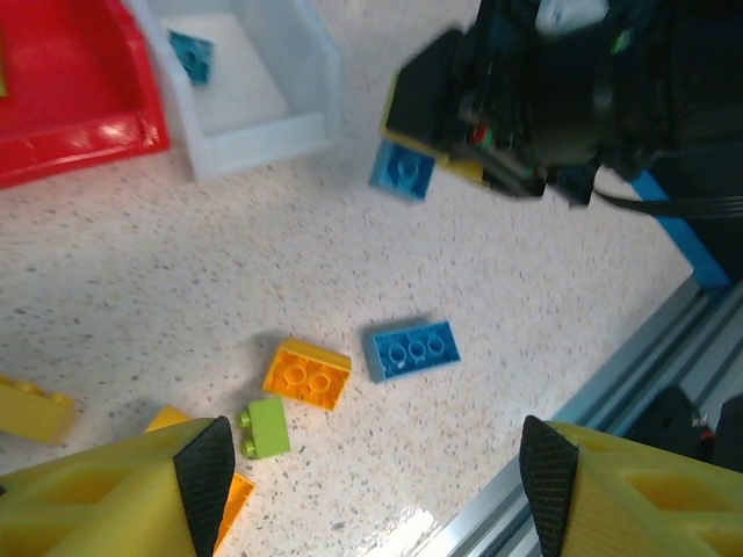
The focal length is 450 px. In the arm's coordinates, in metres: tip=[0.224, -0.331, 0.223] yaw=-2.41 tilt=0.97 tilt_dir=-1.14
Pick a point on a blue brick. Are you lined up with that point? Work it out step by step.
Blue brick: at (410, 349)
Going straight down, the gripper lands at: (239, 472)
Offset right in the image ≈ 0.109 m
Offset up in the image ≈ 0.085 m
Image right, in the arm's axes = (cos(yaw), sin(yaw)) = (cos(-2.41), sin(-2.41)) = (-0.744, -0.668)
Image up, in the arm's axes = (-sin(yaw), cos(yaw)) = (0.668, -0.744)
Move = offset right × image right + offset up × image up = 0.109 × (-0.744, -0.668) + 0.085 × (0.668, -0.744) = (-0.024, -0.136) m
Target = tip + move = (0.224, -0.331) + (-0.024, -0.136) = (0.200, -0.467) m
Distance to move = √((-0.024)² + (-0.136)²) = 0.138 m
Lined up (within 0.02 m)? 0.138 ≥ 0.02, so no
